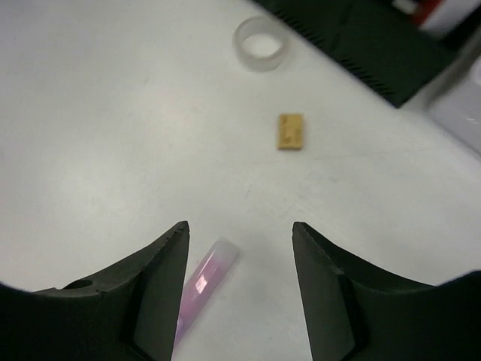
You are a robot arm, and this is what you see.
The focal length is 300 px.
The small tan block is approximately 2.1 centimeters in width.
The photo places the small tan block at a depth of 27.4 centimeters.
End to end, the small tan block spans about 3.3 centimeters.
